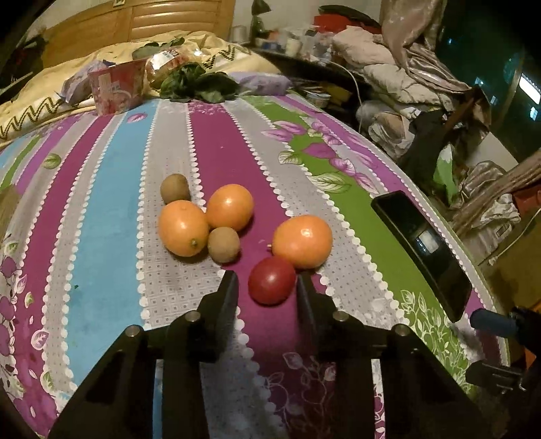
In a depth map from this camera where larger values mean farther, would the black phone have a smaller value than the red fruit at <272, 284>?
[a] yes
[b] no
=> b
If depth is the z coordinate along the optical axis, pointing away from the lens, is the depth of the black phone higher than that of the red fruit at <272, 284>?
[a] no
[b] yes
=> b
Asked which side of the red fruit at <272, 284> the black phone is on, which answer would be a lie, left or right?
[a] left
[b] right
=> a
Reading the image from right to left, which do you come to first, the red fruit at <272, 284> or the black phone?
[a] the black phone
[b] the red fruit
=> a
